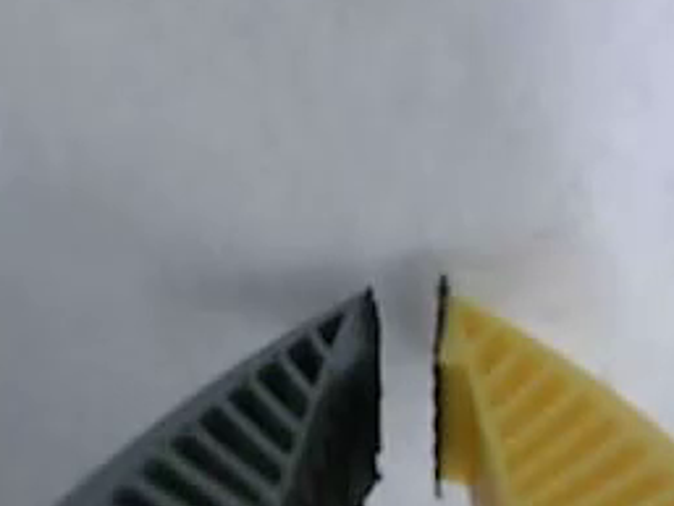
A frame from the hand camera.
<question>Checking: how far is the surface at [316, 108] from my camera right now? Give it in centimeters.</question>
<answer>12.7 cm.</answer>
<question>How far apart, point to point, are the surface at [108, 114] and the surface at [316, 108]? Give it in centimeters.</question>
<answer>2.3 cm.</answer>
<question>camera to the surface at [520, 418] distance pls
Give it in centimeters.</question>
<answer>10.8 cm.</answer>
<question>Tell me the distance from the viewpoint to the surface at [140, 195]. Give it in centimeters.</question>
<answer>13.3 cm.</answer>
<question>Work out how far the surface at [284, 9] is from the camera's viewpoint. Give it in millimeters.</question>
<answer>124 mm.</answer>
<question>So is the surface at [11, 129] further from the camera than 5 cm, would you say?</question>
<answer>Yes.</answer>
